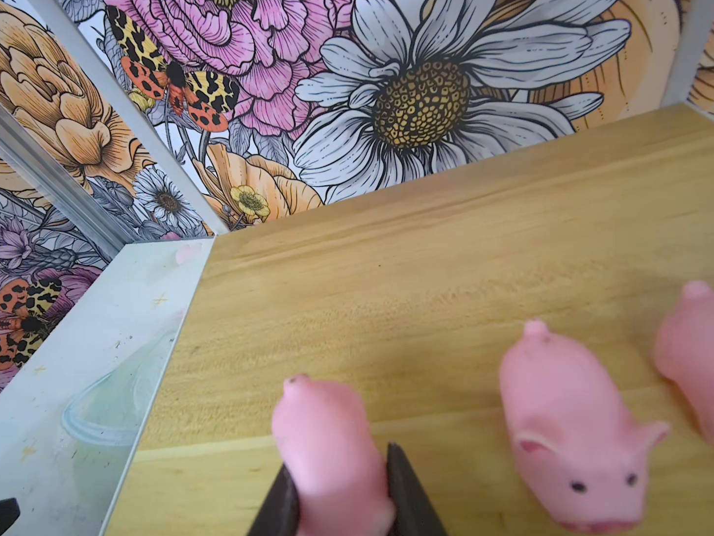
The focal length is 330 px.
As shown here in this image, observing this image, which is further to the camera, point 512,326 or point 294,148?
point 294,148

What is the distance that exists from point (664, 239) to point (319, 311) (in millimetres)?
147

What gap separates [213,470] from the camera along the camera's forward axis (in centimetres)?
12.8

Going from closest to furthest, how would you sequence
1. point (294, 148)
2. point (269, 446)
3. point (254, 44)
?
point (269, 446) → point (254, 44) → point (294, 148)

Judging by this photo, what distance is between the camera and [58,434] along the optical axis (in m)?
0.378

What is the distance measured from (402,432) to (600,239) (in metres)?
0.113

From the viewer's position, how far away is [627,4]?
0.262 metres

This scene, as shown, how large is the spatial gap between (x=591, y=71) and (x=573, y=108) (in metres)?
0.030

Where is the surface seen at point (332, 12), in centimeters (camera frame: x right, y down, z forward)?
(-2.4, -22.0, 30.9)

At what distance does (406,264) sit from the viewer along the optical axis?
0.548ft

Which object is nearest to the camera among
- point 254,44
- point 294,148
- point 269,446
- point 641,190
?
point 269,446

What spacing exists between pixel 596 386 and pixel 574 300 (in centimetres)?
5.1

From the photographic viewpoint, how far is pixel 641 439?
0.077 metres

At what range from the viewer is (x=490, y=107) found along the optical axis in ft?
1.099

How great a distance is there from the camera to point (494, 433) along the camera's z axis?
0.359 ft

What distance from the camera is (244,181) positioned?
489 mm

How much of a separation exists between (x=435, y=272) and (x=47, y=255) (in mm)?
716

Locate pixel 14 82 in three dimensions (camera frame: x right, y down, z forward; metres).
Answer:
(-0.486, -0.247, 0.454)

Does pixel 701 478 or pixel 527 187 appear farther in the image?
pixel 527 187

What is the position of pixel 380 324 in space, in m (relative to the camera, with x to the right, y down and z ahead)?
(0.010, 0.024, 0.149)

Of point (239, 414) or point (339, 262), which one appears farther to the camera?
point (339, 262)

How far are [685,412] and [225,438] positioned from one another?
158mm

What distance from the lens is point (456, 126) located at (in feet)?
1.168
